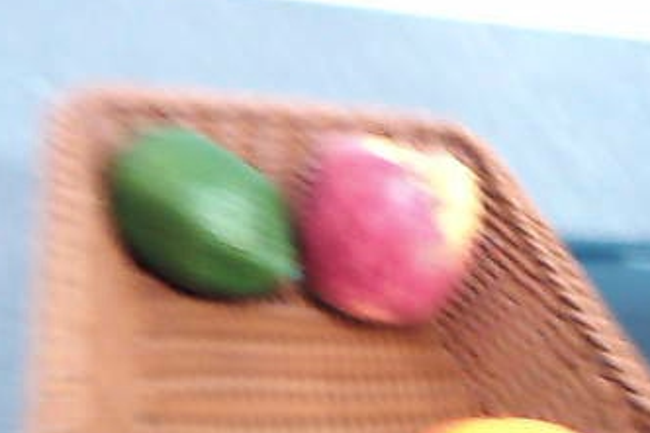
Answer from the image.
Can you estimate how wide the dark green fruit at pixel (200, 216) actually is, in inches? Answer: 2.2 in
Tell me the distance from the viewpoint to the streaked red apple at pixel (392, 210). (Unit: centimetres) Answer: 33.1 cm
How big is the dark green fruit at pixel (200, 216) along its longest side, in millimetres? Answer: 86 mm
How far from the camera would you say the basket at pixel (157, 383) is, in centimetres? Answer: 32.6 cm
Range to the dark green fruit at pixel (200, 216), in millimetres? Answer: 338 mm
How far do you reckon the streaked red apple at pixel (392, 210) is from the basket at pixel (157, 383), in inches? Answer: 4.2 in
